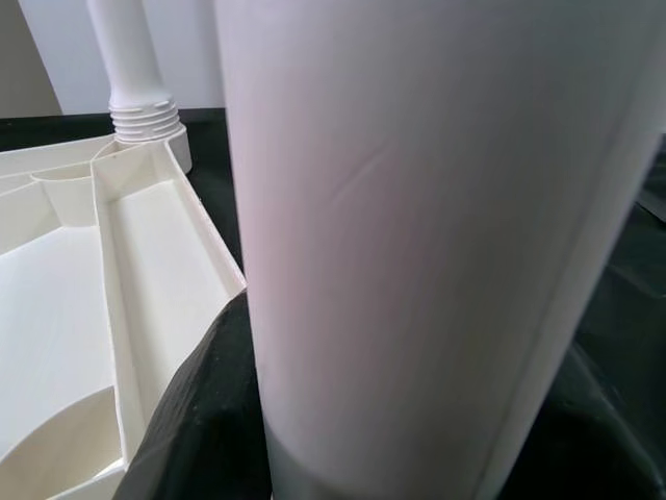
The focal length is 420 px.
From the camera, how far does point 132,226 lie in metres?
0.272

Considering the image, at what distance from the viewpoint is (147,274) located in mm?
227

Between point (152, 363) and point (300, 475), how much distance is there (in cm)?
13.2

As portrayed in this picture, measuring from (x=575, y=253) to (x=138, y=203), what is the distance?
30.1 cm

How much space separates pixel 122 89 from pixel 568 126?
386 millimetres

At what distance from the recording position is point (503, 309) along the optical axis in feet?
0.173

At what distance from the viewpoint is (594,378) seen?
6.2cm

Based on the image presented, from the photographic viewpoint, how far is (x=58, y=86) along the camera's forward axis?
453 mm

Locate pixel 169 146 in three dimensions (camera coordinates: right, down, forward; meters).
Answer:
(-0.127, -0.075, 0.323)

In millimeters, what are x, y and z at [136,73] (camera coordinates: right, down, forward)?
(-166, -144, 353)

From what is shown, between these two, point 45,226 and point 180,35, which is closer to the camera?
point 45,226

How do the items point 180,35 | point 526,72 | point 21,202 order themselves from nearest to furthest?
point 526,72
point 21,202
point 180,35

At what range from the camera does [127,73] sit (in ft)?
1.150

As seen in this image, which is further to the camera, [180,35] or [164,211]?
[180,35]

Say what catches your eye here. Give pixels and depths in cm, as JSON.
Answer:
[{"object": "leg", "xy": [437, 261], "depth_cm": 4.9}]

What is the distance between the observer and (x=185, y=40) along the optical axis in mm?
428

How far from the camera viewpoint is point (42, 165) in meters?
0.301
